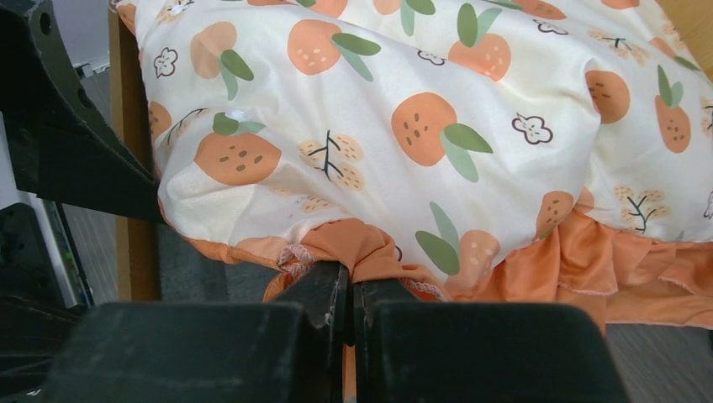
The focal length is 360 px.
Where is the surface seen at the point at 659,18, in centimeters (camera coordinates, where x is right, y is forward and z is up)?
(20.1, 24.1, 12.4)

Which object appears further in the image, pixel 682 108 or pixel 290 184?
pixel 682 108

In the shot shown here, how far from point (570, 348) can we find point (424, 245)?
13.0 centimetres

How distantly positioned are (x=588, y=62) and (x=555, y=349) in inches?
7.16

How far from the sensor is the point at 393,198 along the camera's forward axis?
0.530 feet

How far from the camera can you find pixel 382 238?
0.375 feet

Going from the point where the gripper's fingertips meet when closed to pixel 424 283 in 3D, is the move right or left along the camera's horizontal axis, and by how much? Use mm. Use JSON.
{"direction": "right", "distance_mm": 22}

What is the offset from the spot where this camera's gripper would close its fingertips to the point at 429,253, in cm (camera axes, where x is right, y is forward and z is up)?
(3.5, 1.3, -0.6)

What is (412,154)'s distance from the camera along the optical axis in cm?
16.6

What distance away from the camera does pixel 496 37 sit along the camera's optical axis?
6.95 inches

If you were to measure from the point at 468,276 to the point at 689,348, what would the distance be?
1.165ft

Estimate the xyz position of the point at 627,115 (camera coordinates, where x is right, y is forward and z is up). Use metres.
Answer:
(0.135, 0.180, 0.044)

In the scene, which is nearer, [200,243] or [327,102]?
[200,243]

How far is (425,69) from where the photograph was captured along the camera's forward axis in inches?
6.82

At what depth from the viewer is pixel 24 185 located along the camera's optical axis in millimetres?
175

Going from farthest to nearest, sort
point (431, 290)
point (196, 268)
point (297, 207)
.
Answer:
point (196, 268)
point (297, 207)
point (431, 290)

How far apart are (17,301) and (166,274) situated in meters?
0.186

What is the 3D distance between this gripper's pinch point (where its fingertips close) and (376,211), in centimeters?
1.9

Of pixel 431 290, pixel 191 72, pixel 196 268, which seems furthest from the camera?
pixel 196 268

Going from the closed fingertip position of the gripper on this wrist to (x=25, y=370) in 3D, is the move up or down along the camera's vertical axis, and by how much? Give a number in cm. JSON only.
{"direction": "down", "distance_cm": 4.4}

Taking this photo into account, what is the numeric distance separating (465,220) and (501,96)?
6.3cm

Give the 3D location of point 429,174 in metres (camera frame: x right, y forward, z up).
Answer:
(0.032, 0.165, 0.013)

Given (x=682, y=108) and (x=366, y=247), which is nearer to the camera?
(x=366, y=247)

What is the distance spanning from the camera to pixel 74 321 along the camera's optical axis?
5.06 inches

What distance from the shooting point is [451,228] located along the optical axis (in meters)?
0.165

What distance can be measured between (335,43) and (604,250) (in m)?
0.184

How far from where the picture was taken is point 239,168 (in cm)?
14.3
